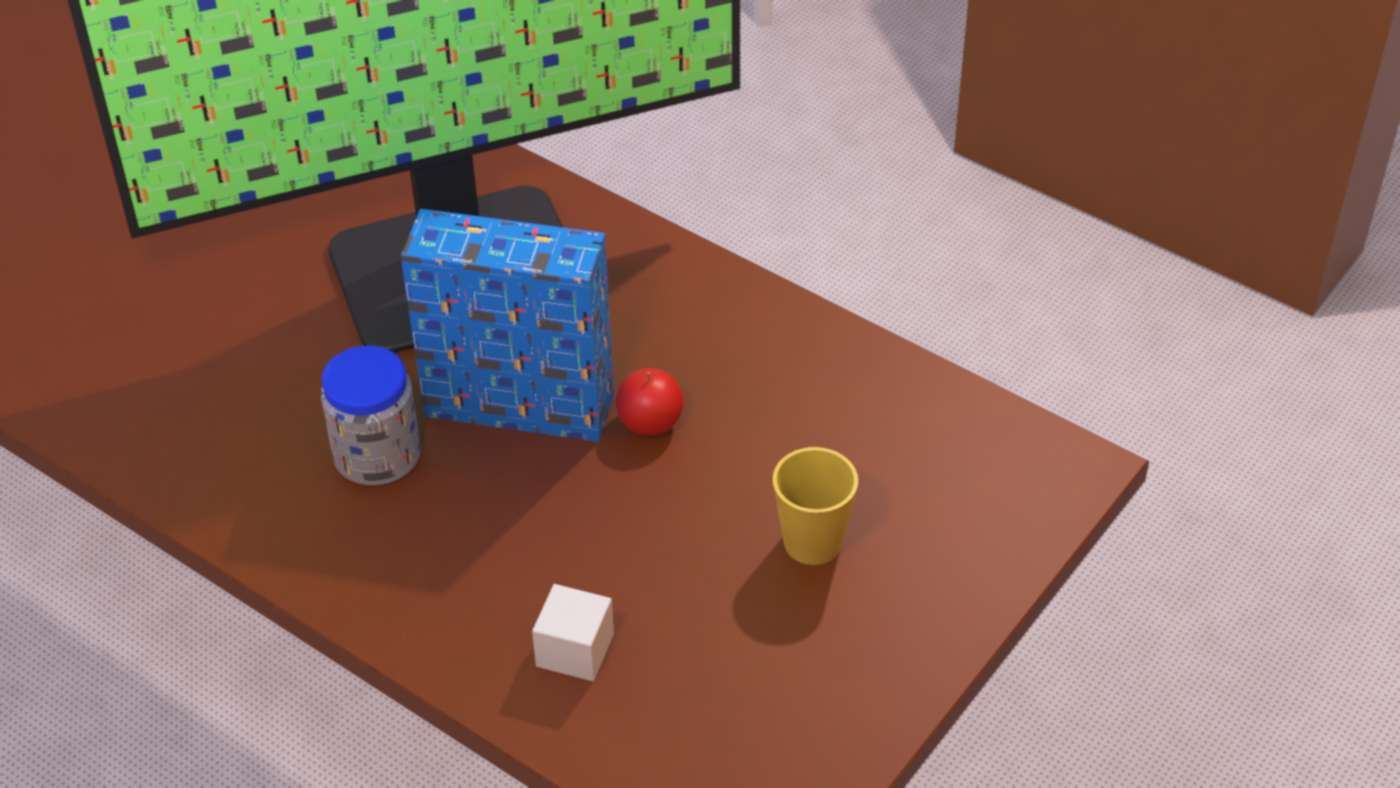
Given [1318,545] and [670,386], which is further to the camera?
[1318,545]

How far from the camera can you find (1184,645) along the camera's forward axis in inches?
107.66

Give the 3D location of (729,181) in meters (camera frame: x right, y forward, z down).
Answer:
(0.043, 3.296, -0.307)

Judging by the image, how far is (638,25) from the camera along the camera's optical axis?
203.2cm

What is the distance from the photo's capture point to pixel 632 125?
3381mm

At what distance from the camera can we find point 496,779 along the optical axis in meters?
2.618

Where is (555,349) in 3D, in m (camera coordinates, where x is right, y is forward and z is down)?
(-0.123, 1.946, -0.038)

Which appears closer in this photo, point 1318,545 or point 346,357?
point 346,357

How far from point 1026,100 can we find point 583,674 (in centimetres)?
156.7

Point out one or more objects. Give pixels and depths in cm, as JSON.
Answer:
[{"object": "cube", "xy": [573, 632], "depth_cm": 182.4}, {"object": "jar", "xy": [370, 415], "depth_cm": 192.8}]

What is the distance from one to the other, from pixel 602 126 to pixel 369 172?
1.359 m

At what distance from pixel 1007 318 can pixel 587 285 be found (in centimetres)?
132.6

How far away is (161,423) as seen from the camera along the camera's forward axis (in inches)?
80.55

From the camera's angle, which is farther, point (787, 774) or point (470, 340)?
point (470, 340)

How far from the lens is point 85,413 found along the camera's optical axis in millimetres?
2055

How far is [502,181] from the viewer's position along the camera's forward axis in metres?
2.257

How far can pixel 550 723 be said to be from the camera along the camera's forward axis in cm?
182.5

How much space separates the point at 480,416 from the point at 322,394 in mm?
153
